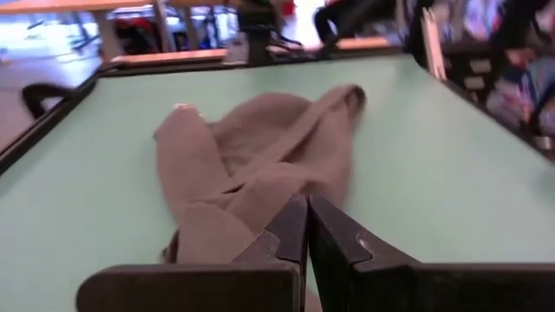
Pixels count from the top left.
line length point (x=160, y=201) to point (x=284, y=51) (m): 0.513
farther target (point (x=490, y=157), point (x=284, y=51)): point (x=284, y=51)
point (x=393, y=170) farther than point (x=277, y=231) by (m): 0.294
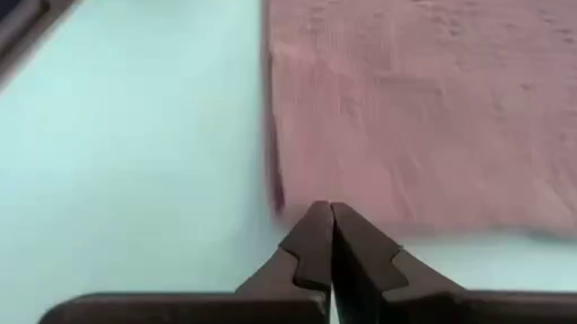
line length point (x=27, y=58) to point (x=232, y=193) (m): 0.113
